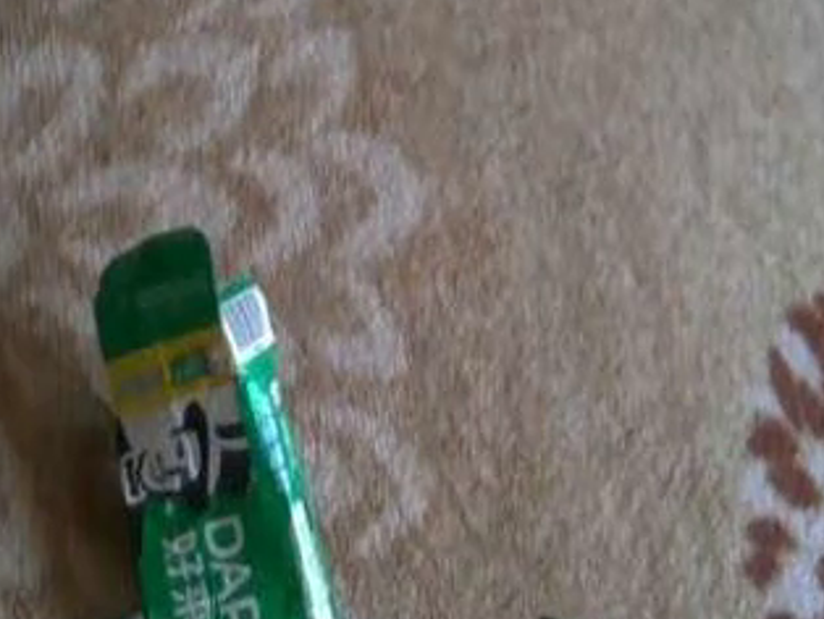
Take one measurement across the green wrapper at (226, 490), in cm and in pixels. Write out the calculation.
Real size ≈ 5.5 cm
Edge pixels: (135, 512), (303, 473)
Size in pixels = √((303 − 135)² + (512 − 473)²) = 172 px
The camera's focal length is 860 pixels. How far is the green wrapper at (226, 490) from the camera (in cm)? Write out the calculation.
Depth = focal length × real size / size in pixels = 860 × 5.5 / 172 = 27.5 cm
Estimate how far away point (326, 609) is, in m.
0.28
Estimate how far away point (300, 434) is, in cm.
31.9
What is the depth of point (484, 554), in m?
0.34
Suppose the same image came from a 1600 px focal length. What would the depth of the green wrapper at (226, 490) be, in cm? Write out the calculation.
Depth = focal length × real size / size in pixels = 1600 × 5.5 / 172 = 51.2 cm
